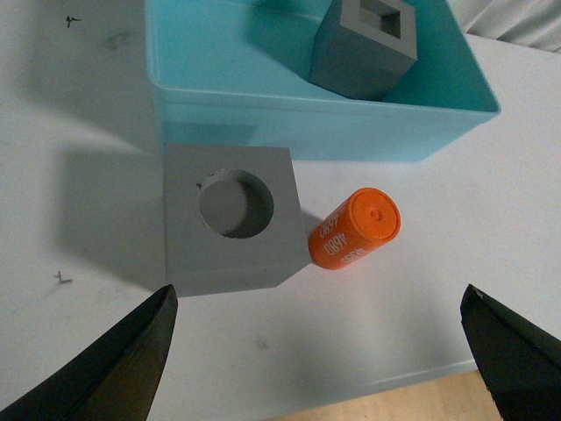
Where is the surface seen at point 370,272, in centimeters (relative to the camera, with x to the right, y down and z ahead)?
(8.7, 5.4, 33.6)

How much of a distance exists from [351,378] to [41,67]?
386 millimetres

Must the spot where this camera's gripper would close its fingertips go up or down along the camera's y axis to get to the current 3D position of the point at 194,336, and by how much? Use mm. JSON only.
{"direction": "down", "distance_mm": 70}

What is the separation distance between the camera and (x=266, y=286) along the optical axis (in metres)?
0.286

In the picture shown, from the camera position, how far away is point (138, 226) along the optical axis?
11.21 inches

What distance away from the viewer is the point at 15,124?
286mm

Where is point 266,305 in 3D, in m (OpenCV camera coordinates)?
(-0.011, 0.075, 0.292)

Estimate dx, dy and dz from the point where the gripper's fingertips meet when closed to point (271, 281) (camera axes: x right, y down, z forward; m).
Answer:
(-0.016, 0.029, 0.167)

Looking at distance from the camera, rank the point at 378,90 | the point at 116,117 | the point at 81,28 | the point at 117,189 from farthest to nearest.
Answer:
the point at 378,90
the point at 81,28
the point at 116,117
the point at 117,189

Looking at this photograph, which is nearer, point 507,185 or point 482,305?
point 482,305

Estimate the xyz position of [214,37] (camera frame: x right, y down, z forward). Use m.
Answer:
(-0.074, -0.200, 0.391)

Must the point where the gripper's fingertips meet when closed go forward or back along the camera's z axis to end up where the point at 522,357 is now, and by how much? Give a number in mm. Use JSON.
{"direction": "back", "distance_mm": 24}

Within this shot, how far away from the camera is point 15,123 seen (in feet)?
0.940

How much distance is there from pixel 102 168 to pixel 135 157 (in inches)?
1.11

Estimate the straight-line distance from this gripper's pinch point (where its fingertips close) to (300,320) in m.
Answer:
0.205

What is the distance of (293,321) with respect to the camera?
293 mm

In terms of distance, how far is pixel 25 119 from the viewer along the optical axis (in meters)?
0.290

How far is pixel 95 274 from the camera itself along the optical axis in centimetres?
26.1

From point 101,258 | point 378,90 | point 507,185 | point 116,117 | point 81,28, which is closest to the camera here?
point 101,258

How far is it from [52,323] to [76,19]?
0.292 meters

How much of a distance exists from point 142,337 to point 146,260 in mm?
211

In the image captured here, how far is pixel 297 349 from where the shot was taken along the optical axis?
285 millimetres

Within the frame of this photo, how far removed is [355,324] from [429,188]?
0.633ft

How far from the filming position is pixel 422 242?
37.2 centimetres

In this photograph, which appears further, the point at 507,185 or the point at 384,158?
the point at 507,185

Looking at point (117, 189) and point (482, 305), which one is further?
point (117, 189)

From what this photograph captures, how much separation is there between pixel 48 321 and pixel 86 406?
0.728 feet
